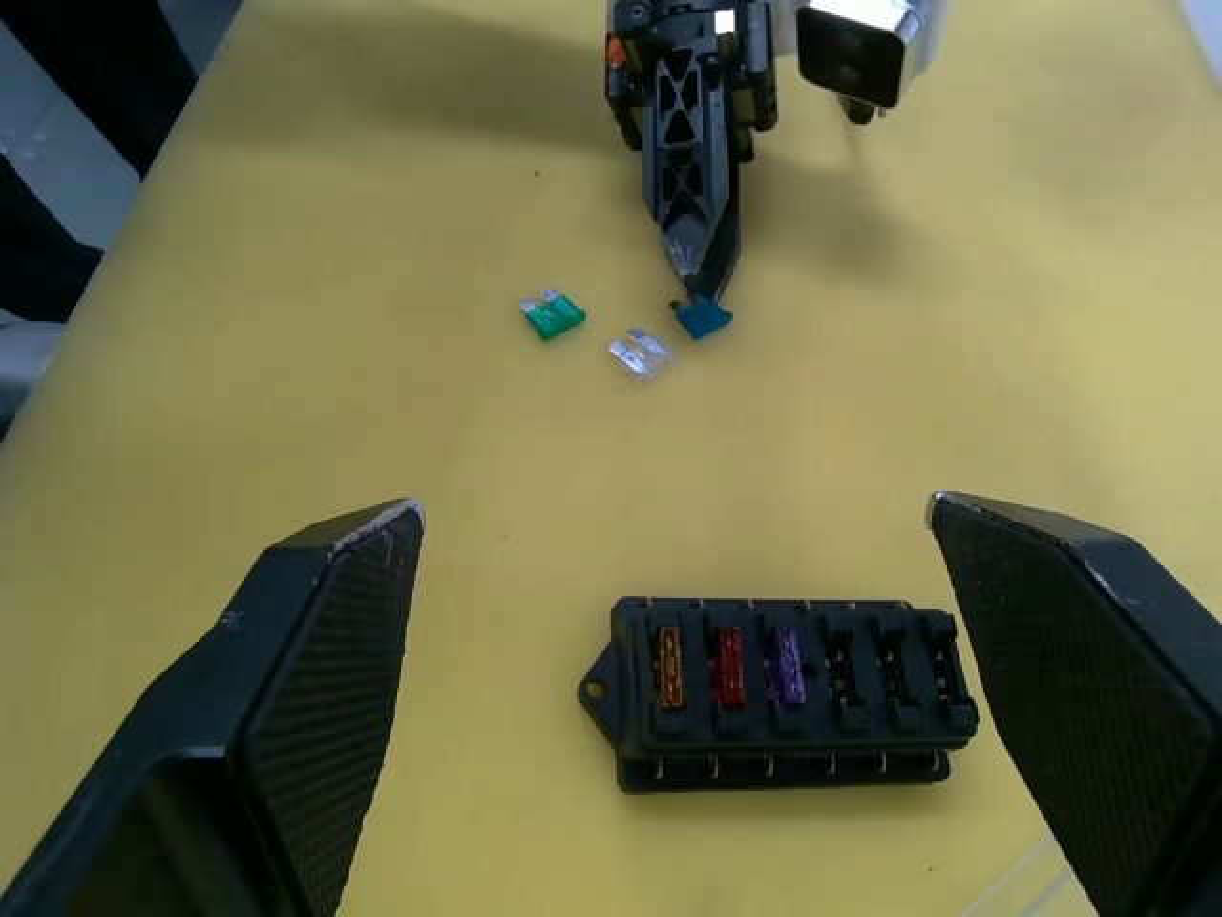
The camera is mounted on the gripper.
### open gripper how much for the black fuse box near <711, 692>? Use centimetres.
Roughly 4.7 centimetres

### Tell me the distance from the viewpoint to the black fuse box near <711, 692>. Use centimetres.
Roughly 18.1 centimetres

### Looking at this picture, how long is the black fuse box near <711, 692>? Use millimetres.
Roughly 99 millimetres

